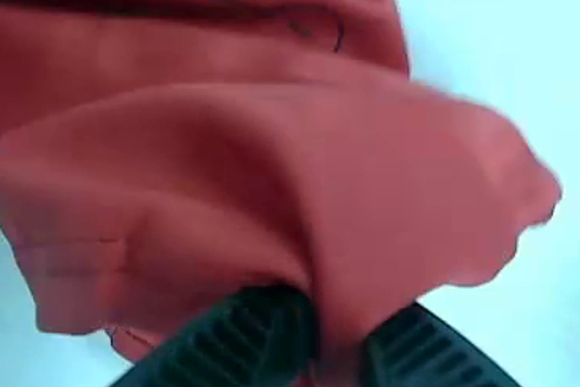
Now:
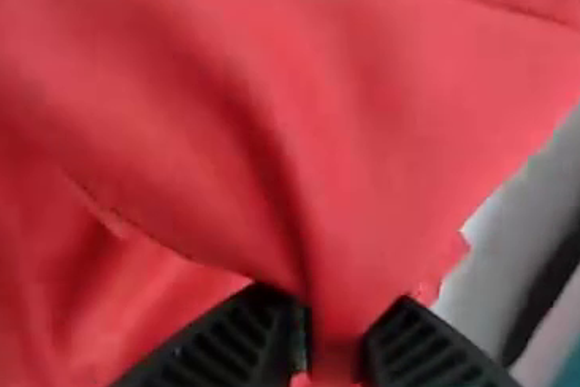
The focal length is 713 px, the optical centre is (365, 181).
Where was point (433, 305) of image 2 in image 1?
out of view
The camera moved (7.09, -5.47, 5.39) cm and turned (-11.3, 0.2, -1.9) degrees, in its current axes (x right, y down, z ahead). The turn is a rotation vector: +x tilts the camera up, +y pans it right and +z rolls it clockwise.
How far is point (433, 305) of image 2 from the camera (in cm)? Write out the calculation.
In image 1: out of view, so can't triangulate
Estimated depth ≈ 20.4 cm
